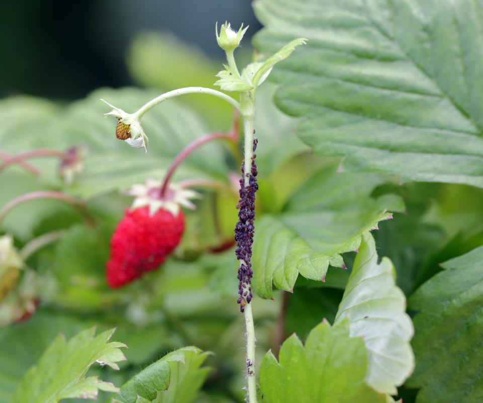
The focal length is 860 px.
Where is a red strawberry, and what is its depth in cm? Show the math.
Location: (142, 243)
Edge pixels: (107, 281), (179, 210)
Span in pixels = sqrt((179 - 107)^2 + (281 - 210)^2) = 101 px
True span ≈ 2.0 cm
Depth = focal length * true span / span in pixels = 860 * 2.0 / 101 = 17.0 cm
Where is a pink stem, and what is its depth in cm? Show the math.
Location: (192, 148)
Edge pixels: (159, 191), (238, 120)
Span in pixels = sqrt((238 - 159)^2 + (191 - 120)^2) = 106 px
True span ≈ 2.0 cm
Depth = focal length * true span / span in pixels = 860 * 2.0 / 106 = 16.2 cm
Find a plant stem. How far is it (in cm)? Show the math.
Location: (183, 92)
Edge pixels: (133, 114), (234, 99)
Span in pixels = sqrt((234 - 133)^2 + (114 - 99)^2) = 102 px
True span ≈ 1.5 cm
Depth = focal length * true span / span in pixels = 860 * 1.5 / 102 = 12.6 cm
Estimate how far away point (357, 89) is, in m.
0.156
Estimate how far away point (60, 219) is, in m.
0.200
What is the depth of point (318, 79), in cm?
15.8
